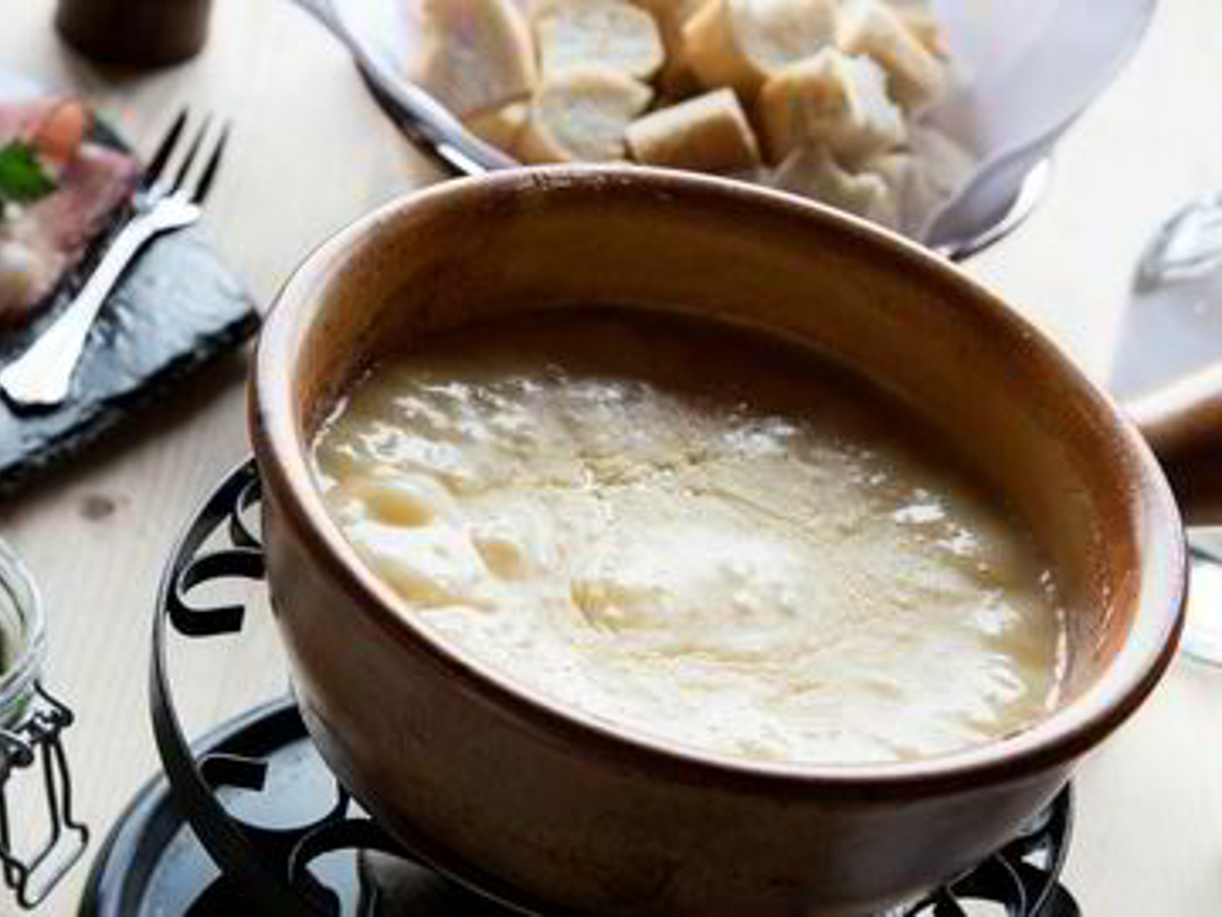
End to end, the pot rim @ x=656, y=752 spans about 21cm.
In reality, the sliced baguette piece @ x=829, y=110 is 3cm wide.
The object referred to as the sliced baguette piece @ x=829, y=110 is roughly 5cm long.
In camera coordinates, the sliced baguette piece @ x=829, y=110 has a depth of 109cm.
